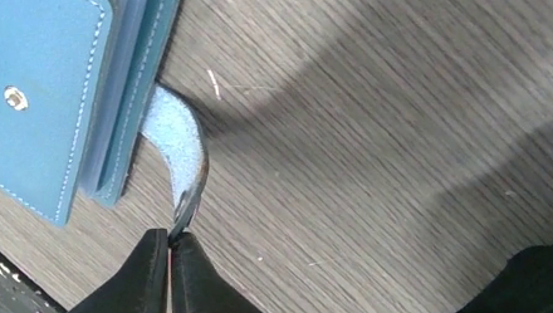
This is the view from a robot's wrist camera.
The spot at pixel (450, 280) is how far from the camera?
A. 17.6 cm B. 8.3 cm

A

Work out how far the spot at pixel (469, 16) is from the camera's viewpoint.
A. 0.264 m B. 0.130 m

B

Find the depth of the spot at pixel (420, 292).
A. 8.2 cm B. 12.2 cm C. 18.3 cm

C

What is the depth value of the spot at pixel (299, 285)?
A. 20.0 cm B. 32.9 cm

A

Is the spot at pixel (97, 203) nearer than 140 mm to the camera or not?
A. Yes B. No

B

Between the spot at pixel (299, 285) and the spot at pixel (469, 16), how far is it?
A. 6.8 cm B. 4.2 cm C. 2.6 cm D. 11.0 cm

D

